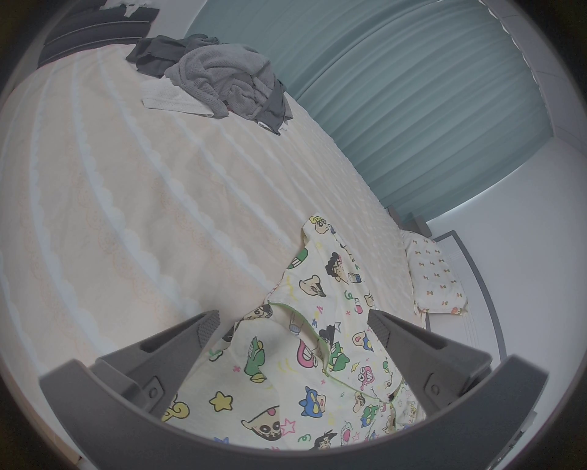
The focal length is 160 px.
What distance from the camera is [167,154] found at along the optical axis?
6.38 inches

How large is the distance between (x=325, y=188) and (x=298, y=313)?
1.230 feet

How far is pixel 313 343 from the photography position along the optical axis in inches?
7.30

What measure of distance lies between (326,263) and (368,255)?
236 millimetres

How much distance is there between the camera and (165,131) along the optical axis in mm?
169

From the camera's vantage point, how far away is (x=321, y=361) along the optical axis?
0.577 ft

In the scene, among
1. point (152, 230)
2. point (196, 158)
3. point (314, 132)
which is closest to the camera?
point (152, 230)

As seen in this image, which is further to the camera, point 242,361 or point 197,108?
point 197,108

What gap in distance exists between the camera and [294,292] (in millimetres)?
185

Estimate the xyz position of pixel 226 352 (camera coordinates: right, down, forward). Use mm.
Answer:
(-62, 110, 120)

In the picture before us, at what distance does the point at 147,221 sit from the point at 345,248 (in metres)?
0.321

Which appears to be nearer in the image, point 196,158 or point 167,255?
point 167,255

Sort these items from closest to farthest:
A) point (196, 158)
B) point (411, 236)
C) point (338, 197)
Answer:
point (196, 158)
point (338, 197)
point (411, 236)

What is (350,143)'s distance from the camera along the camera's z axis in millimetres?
1178

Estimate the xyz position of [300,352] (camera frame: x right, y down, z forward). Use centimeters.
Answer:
(0.9, 13.5, 15.6)

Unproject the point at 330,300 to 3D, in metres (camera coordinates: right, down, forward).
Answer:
(0.055, 0.094, 0.215)

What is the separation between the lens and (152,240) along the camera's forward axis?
120 millimetres

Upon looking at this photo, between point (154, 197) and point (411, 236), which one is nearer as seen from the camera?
point (154, 197)

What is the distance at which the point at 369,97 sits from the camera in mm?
899

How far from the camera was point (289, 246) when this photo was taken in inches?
9.57

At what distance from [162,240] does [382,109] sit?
1.505 m

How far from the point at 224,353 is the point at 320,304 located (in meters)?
0.123

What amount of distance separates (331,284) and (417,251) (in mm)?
1028
